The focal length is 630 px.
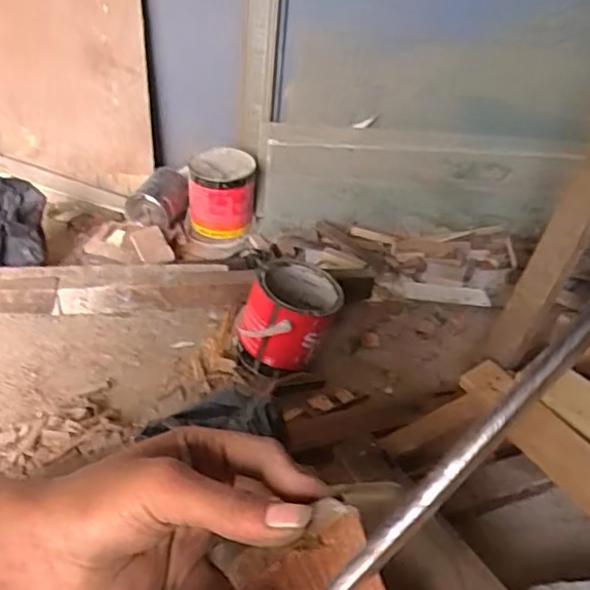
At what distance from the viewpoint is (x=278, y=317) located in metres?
1.02

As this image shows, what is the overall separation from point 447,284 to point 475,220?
0.24 meters

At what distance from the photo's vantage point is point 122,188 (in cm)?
150.2

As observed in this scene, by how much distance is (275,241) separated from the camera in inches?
56.91

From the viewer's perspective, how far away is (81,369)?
1094mm

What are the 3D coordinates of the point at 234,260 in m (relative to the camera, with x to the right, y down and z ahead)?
(-0.130, -0.073, 1.351)

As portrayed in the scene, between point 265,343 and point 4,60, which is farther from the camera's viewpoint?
point 4,60

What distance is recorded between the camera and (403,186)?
151.2 centimetres

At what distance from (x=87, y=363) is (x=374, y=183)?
78.8cm

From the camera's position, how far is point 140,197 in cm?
146.1

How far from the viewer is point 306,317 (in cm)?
101.1

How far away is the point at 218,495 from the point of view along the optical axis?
26.0 cm

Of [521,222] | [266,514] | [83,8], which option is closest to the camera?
[266,514]

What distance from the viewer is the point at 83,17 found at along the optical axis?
135.2 cm

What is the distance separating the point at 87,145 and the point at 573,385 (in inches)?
45.71

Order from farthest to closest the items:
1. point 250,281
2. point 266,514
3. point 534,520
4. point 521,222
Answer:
point 521,222, point 250,281, point 534,520, point 266,514

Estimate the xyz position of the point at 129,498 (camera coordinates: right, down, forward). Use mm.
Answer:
(-68, 83, 255)

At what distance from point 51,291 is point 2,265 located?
132 mm

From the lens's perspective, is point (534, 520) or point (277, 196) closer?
point (534, 520)

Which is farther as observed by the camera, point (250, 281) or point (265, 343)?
point (250, 281)

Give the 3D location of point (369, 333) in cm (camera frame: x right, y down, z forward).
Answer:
(14.3, 7.6, 120.8)

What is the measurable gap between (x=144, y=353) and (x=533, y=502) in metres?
0.68

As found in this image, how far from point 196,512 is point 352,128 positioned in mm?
1347
